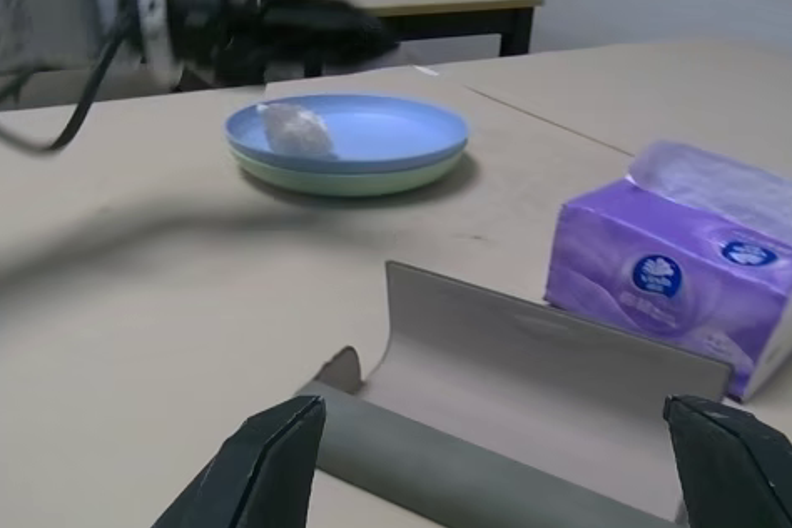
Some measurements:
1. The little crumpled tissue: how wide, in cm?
4.5
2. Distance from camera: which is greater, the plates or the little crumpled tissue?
plates
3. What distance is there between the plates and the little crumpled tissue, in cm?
9.6
